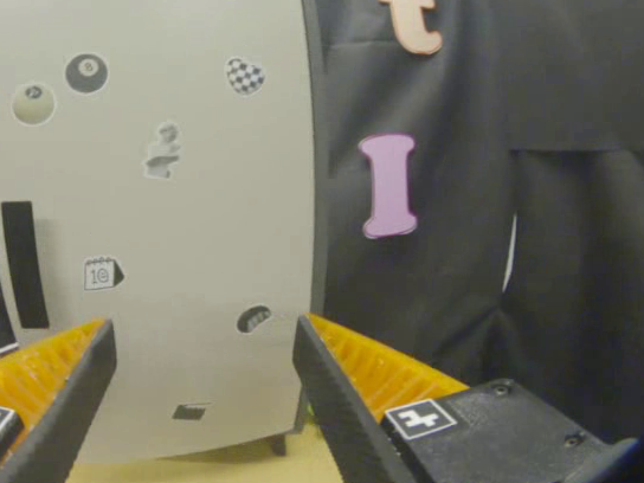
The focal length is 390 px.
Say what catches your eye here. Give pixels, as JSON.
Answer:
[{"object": "shoe cabinet", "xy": [156, 205]}]

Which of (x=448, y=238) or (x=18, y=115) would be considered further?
(x=448, y=238)

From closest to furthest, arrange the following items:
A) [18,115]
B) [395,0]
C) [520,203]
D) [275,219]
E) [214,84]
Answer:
[18,115] < [214,84] < [275,219] < [395,0] < [520,203]

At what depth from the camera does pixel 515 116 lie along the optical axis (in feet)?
3.34

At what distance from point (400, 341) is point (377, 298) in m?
0.21

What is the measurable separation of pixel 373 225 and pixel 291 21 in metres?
0.72

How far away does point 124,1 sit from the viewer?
0.27 metres

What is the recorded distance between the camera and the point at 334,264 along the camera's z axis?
104.8 centimetres

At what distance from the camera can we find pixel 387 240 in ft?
3.50

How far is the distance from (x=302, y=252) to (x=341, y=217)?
0.57m

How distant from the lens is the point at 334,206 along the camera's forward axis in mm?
1005

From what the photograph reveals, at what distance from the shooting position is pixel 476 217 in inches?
43.72

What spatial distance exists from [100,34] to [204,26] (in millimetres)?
111

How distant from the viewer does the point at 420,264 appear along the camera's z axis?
111.4 centimetres

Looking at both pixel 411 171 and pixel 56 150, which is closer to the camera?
pixel 56 150

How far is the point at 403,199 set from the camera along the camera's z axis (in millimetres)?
1044

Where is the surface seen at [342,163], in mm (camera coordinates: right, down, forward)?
(58, -224, 986)

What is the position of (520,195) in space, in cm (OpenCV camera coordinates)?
(62.6, -12.5, 108.3)
